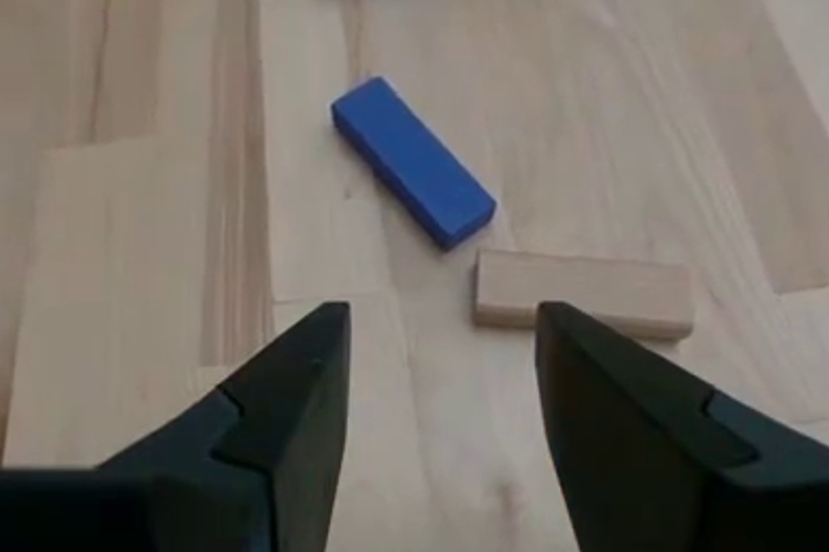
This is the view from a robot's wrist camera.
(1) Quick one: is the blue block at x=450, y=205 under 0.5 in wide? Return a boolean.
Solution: False
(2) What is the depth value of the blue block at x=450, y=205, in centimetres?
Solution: 26.2 cm.
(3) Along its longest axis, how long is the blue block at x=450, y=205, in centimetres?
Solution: 7.6 cm.
